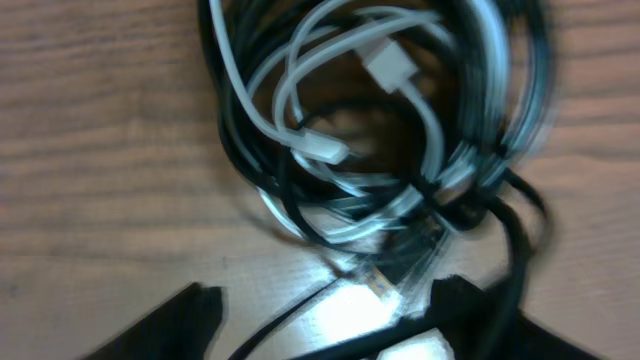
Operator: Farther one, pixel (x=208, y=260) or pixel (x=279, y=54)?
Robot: pixel (x=208, y=260)
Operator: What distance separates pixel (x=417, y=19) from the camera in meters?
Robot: approx. 0.130 m
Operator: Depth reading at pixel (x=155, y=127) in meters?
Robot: approx. 0.141 m
